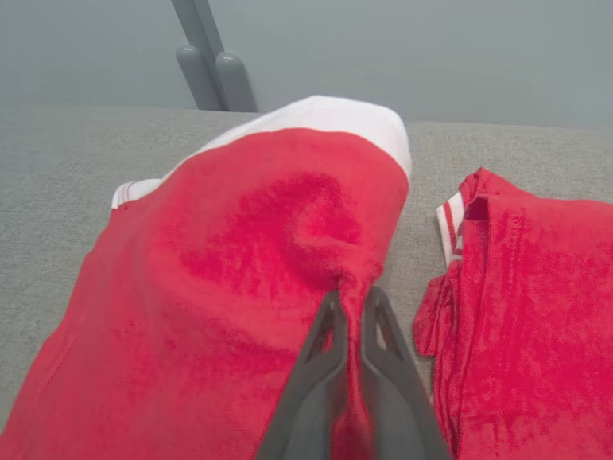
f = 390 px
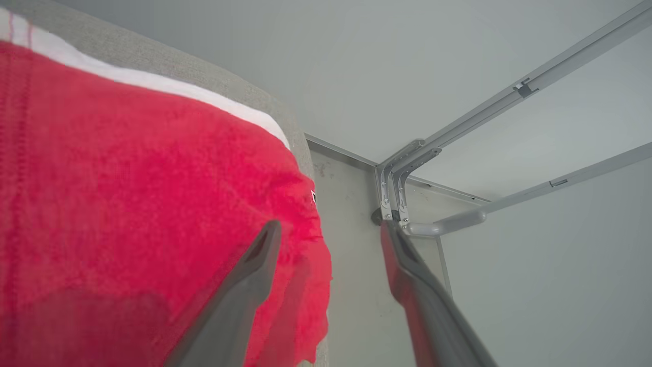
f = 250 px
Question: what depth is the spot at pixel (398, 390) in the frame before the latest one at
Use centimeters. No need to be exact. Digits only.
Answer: 7

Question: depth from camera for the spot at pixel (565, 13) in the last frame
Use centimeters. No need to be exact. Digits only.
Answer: 43

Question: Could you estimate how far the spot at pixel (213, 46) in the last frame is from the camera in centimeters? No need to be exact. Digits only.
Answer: 47

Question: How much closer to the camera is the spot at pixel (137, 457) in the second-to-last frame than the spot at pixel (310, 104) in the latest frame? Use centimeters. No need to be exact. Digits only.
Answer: 50

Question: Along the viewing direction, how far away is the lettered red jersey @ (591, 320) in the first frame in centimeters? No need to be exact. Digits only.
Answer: 15

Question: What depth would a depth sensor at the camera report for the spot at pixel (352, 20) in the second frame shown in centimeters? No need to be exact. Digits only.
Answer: 44

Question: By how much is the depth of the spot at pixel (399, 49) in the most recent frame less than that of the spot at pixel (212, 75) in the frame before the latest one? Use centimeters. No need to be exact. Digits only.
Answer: 14

